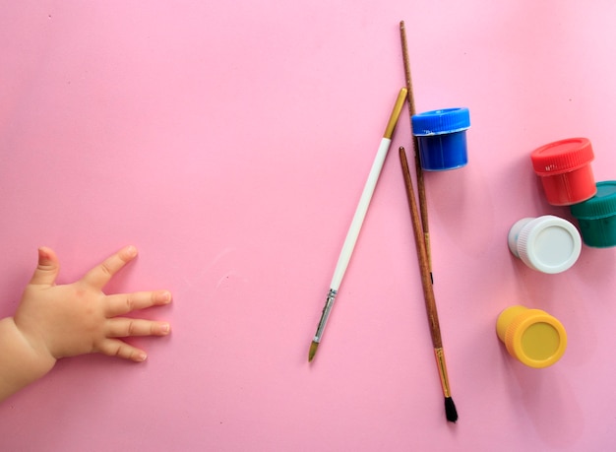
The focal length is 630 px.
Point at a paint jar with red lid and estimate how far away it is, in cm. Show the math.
Pixel: (566, 170)
Endpoints: (558, 141), (574, 203)
Size in pixels = √((574 − 558)² + (203 − 141)²) = 64 px
Physical size ≈ 3.8 cm
Distance from the camera = focal length × physical size / size in pixels = 630 × 3.8 / 64 = 37.4 cm
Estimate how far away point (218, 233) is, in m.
0.395
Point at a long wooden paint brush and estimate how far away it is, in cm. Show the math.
Pixel: (427, 291)
Endpoints: (401, 148), (453, 421)
Size in pixels = √((453 − 401)² + (421 − 148)²) = 278 px
Physical size ≈ 17.3 cm
Distance from the camera = focal length × physical size / size in pixels = 630 × 17.3 / 278 = 39.2 cm
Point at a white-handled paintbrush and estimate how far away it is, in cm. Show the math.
Pixel: (357, 222)
Endpoints: (308, 359), (404, 88)
Size in pixels = √((404 − 308)² + (359 − 88)²) = 288 px
Physical size ≈ 17.7 cm
Distance from the camera = focal length × physical size / size in pixels = 630 × 17.7 / 288 = 38.7 cm
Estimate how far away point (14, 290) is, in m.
0.391
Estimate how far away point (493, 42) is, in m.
0.397
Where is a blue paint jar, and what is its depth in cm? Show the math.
Pixel: (442, 138)
Endpoints: (441, 170), (443, 109)
Size in pixels = √((443 − 441)² + (170 − 109)²) = 61 px
Physical size ≈ 3.5 cm
Distance from the camera = focal length × physical size / size in pixels = 630 × 3.5 / 61 = 36.1 cm
